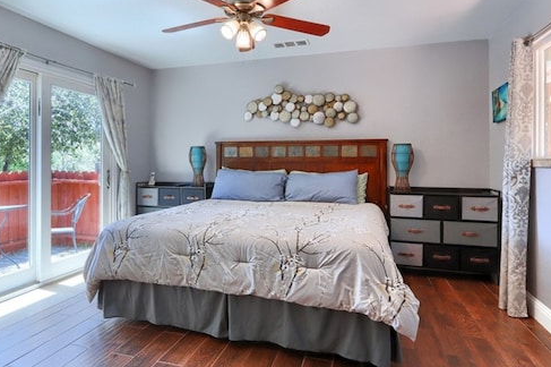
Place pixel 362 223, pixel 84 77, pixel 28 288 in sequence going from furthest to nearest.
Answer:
pixel 84 77 → pixel 28 288 → pixel 362 223

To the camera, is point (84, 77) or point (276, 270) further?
point (84, 77)

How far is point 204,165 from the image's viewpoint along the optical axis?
15.1ft

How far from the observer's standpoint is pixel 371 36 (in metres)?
3.75

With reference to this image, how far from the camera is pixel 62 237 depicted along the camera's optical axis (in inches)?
141

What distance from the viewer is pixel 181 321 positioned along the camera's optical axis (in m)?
2.34

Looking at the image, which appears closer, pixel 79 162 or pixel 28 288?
pixel 28 288

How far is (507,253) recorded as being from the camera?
2.79m

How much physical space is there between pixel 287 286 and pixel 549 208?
1.97m

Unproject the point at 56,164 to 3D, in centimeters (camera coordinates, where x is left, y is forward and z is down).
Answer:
(230, 345, -20)

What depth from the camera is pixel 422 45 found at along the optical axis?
4.02 metres

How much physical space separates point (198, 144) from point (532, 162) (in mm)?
3725

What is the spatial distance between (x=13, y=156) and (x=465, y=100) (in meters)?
4.72

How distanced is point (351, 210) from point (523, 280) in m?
1.37

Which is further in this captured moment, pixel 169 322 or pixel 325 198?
pixel 325 198

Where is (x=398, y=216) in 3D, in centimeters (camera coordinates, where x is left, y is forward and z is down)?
(-133, 377, 36)

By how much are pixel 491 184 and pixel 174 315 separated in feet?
11.6

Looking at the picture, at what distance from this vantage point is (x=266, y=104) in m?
4.45

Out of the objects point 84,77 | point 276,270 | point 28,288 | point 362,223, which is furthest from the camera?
point 84,77

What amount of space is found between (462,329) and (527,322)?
55 cm

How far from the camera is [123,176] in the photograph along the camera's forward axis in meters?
4.24

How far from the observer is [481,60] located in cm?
389

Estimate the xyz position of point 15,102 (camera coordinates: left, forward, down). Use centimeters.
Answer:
(242, 303, -75)
